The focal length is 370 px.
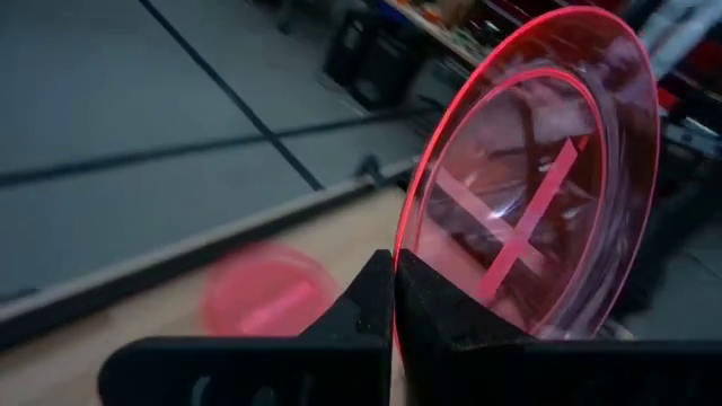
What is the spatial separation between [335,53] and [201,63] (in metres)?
1.19

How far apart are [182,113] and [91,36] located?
0.78 m

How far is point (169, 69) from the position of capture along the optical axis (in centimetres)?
220.8

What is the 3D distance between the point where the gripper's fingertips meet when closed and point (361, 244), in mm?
436

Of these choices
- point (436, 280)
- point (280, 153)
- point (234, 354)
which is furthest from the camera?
point (280, 153)

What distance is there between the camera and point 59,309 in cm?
30.6

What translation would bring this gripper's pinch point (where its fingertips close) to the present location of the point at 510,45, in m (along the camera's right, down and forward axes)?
(0.042, -0.077, 0.020)

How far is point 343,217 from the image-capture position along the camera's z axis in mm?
569

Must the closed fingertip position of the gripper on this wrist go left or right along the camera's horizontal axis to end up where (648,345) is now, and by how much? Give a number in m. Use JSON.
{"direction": "right", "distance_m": 0.018}

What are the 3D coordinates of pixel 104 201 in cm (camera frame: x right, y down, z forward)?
(-98.1, -2.2, 136.9)

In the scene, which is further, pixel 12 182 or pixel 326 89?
pixel 326 89

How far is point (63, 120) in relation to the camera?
1567mm

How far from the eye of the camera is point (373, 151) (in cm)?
264.3

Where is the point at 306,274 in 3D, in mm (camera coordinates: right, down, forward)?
(-72, 85, 458)

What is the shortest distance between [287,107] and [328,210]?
2151 millimetres

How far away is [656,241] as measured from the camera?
507mm

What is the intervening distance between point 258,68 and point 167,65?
0.71 meters

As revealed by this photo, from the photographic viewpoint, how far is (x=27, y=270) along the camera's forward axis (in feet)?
3.57

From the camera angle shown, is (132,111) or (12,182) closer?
(12,182)

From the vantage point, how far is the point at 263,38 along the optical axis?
320.3cm

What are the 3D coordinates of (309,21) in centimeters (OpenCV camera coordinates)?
(-59.3, -203.4, 399.5)

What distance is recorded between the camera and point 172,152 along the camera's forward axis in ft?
5.62

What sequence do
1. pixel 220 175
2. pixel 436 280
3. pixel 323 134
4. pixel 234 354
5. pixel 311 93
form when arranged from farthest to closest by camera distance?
1. pixel 311 93
2. pixel 323 134
3. pixel 220 175
4. pixel 436 280
5. pixel 234 354

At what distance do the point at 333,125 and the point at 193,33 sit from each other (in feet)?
4.19

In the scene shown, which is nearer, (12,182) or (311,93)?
(12,182)

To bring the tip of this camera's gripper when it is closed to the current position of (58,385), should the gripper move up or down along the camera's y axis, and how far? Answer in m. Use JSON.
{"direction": "down", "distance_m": 0.119}

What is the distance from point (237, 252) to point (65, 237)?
3.767 ft
